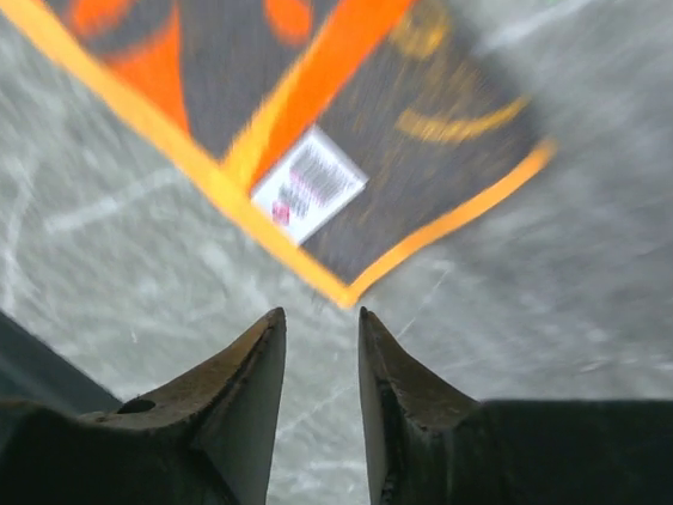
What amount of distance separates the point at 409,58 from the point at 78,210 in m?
0.191

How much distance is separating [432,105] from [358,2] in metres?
0.044

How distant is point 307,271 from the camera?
23.3 centimetres

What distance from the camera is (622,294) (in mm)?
195

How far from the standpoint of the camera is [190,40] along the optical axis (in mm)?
187

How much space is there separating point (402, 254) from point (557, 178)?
71 millimetres

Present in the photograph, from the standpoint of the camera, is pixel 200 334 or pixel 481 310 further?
pixel 200 334

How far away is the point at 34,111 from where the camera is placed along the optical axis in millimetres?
225

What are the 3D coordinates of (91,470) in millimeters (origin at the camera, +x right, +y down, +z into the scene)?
(-23, 20, 43)

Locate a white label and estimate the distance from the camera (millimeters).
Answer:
[307, 182], 206 millimeters

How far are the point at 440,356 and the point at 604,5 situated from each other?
163mm

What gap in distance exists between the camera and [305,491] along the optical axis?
0.344m

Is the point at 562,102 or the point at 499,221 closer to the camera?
the point at 562,102

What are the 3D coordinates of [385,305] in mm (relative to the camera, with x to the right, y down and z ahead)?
(24, 26, 231)

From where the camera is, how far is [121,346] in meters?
0.308

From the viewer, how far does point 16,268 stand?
11.57 inches

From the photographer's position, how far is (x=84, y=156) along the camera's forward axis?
23.2 cm
